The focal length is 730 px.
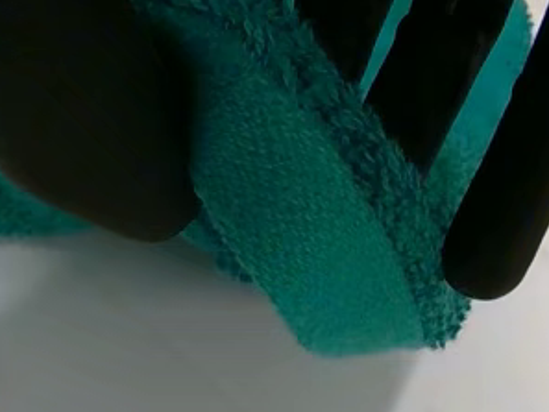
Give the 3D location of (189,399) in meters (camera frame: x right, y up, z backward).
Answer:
(-0.019, -0.043, -0.157)

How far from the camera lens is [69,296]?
0.161m

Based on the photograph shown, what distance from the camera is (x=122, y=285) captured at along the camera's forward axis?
170mm

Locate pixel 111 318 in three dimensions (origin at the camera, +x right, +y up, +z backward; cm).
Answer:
(-3.7, -2.6, -16.2)

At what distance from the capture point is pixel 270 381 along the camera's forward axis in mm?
170

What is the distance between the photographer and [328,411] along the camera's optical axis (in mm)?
172

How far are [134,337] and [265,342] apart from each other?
1.32 inches

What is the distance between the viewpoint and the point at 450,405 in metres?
0.192

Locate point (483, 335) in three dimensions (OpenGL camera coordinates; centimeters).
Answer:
(6.2, -3.9, -21.6)

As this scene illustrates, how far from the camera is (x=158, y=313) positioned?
6.66 inches

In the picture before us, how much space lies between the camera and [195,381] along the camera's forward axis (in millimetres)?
161

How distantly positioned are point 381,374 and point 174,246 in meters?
0.063

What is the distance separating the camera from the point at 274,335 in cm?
18.0

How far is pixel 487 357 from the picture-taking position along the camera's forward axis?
0.692 ft

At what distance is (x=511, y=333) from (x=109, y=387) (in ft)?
0.427
